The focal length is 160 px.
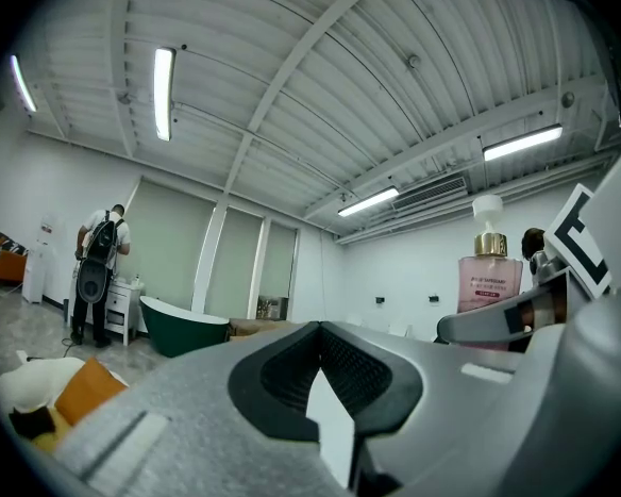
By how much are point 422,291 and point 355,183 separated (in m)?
2.45

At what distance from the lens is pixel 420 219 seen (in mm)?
2741

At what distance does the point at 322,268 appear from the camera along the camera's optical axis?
4123 mm

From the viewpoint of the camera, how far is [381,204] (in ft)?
10.47

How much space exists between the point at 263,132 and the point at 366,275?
12.134 ft

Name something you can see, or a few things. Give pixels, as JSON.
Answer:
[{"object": "bottle", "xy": [488, 277]}]

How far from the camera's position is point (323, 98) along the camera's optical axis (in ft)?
4.43

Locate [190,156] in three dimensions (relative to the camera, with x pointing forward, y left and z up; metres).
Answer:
(2.205, 2.097, 1.564)

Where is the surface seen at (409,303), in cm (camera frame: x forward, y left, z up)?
(286.1, -202.0, -115.2)

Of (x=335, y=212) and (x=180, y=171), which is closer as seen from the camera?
(x=180, y=171)

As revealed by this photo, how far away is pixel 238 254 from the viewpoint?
10.275ft

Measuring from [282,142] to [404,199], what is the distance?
2295 mm

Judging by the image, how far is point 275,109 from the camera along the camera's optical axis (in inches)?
59.24

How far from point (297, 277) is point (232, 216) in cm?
195.0

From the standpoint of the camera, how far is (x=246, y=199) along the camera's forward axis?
3.29m

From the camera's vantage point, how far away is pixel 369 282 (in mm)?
3783

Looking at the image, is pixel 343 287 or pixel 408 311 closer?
pixel 408 311

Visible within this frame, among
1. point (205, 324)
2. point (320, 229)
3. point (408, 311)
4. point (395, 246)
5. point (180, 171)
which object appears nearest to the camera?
point (205, 324)
